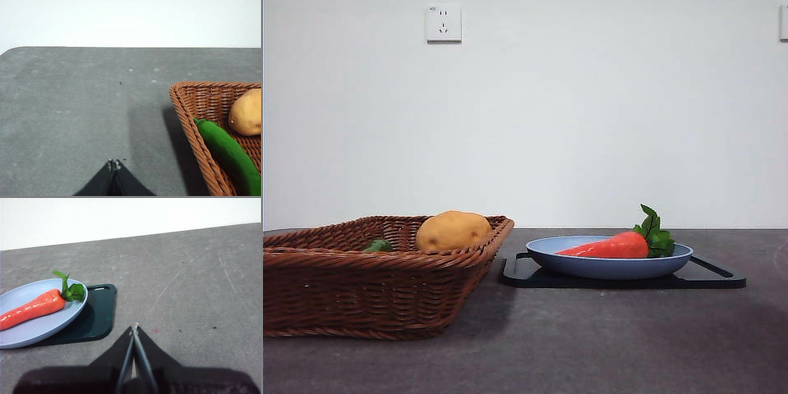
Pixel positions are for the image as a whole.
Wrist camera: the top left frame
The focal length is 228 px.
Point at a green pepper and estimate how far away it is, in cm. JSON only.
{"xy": [231, 161], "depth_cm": 25.7}
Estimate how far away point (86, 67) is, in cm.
58.7
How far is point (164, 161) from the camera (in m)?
0.307
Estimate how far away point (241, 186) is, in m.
0.241
